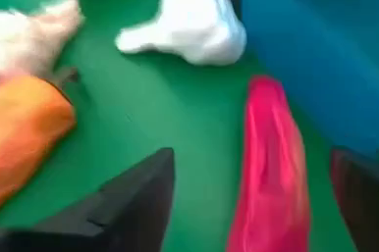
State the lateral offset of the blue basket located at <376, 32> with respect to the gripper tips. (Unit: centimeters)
I'd say 10.3 centimeters right.
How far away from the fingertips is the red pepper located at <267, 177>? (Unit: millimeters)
Close to 24 millimeters.
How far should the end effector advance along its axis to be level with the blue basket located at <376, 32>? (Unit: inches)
Looks like 5.5 inches.
